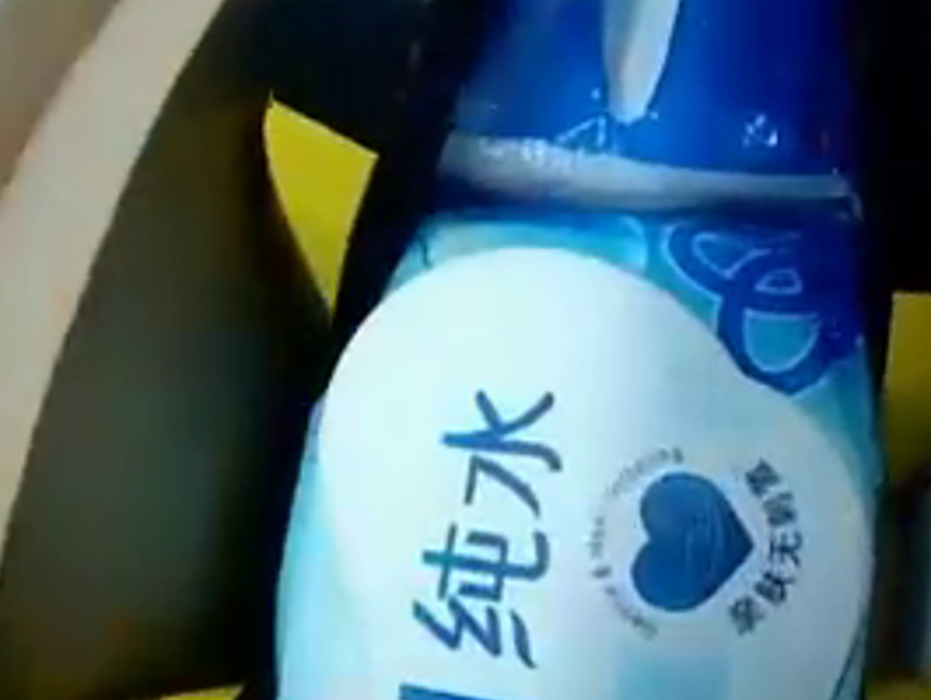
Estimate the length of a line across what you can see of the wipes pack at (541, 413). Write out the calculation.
Actual size: about 7.6 cm
Opposite edges: (325, 396), (873, 441)
Apparent size = sqrt((873 - 325)^2 + (441 - 396)^2) = 550 px
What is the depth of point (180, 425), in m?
0.097
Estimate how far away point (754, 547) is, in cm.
8.3
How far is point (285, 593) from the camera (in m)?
0.096
